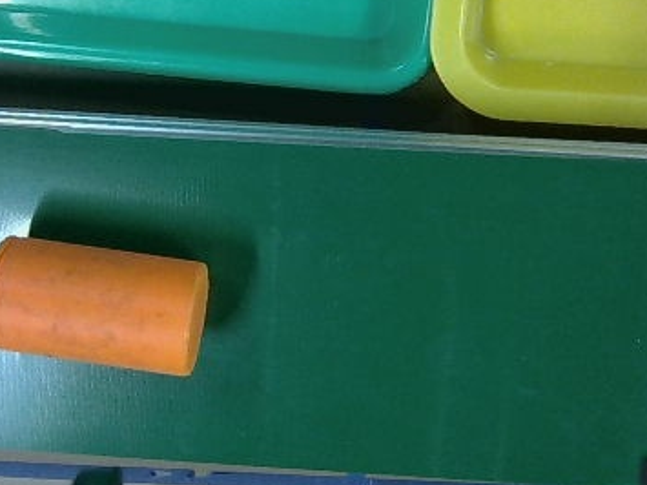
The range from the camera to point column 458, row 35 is 0.35 m.
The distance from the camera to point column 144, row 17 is 0.38 m.
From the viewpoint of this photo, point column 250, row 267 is 0.35 m away.
